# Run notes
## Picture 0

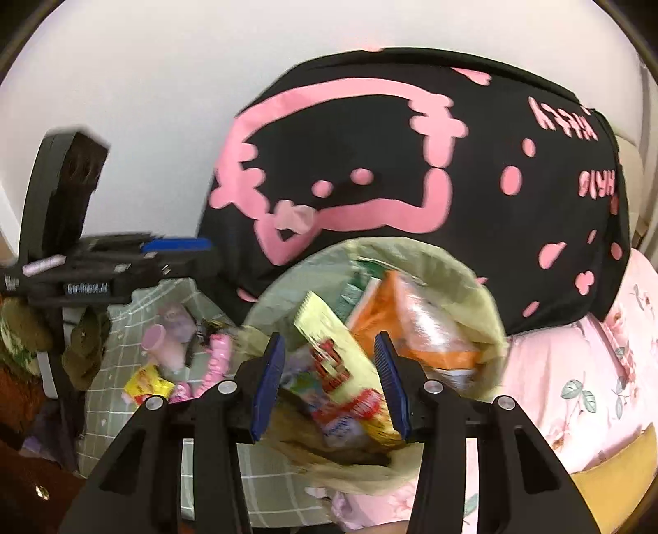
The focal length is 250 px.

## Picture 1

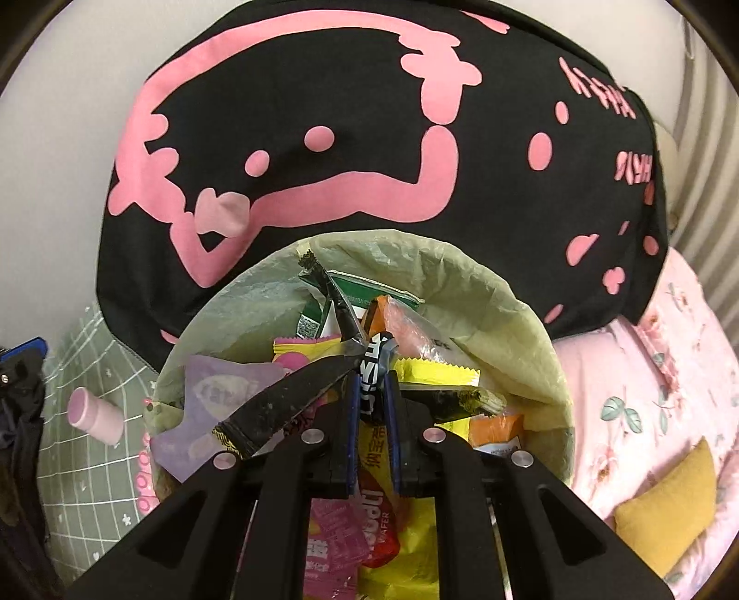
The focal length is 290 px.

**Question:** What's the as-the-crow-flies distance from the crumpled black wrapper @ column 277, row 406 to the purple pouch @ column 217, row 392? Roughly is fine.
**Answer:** 0.06 m

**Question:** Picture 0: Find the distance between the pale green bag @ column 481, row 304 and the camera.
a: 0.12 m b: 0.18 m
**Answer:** b

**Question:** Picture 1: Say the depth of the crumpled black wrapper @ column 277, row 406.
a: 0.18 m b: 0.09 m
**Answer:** b

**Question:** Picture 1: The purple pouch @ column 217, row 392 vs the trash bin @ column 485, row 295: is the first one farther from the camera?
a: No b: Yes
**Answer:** a

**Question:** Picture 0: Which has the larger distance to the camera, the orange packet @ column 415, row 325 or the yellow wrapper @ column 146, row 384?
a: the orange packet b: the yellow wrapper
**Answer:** b

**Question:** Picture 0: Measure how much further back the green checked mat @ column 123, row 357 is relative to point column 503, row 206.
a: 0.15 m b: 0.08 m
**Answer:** b

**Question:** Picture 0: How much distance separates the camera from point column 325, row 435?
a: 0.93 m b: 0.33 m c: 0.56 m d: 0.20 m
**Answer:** d

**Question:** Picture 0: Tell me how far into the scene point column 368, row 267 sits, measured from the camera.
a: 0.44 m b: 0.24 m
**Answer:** b

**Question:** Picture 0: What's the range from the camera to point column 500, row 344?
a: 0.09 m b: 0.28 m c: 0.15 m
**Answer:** c

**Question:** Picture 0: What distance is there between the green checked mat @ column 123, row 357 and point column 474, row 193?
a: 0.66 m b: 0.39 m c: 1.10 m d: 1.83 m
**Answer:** a

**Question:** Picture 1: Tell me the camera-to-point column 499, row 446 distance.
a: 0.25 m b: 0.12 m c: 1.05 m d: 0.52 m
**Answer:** b

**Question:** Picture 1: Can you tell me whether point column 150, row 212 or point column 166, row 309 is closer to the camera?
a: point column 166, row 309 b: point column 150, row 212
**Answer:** b

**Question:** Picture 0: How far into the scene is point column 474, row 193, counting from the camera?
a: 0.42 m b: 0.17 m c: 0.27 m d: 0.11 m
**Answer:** c

